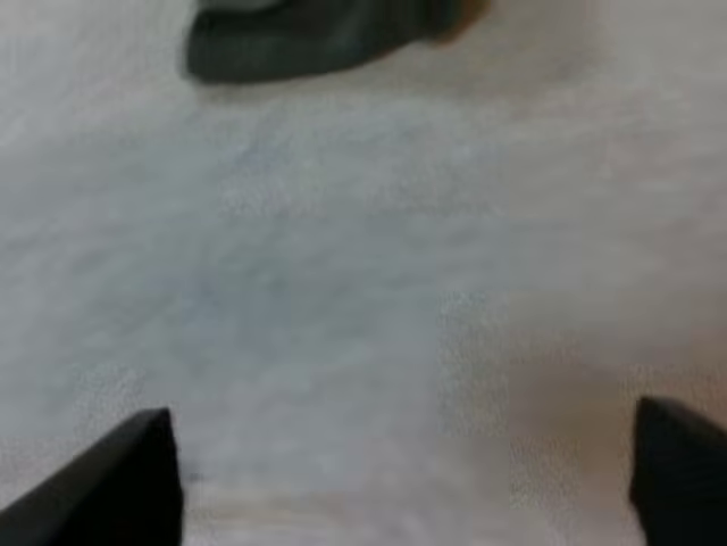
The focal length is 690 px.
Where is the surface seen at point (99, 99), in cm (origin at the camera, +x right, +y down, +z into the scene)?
(-14.9, -10.1, 38.1)

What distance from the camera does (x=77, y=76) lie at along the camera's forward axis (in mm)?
388

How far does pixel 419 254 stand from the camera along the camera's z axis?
1.038 feet

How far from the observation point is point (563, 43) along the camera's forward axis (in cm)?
32.2

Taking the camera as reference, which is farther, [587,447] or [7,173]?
[7,173]

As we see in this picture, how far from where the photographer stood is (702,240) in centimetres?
29.0

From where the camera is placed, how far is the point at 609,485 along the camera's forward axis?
27.4 cm

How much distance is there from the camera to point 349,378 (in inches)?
12.19

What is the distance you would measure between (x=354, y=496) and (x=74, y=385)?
0.151 m

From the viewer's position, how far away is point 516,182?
1.029 ft

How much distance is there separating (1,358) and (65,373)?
1.61 inches

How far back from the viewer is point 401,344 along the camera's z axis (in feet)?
1.012

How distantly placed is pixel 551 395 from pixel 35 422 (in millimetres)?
244

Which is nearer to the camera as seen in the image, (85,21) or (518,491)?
(518,491)

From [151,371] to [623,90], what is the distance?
0.253 meters

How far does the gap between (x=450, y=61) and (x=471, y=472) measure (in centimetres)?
19.0

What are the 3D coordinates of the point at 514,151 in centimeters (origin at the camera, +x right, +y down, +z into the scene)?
(6.5, -6.0, 31.7)

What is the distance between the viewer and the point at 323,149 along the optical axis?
0.340 m

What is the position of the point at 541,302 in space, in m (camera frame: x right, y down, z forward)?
(0.073, 0.008, 0.299)

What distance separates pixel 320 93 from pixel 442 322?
0.431ft
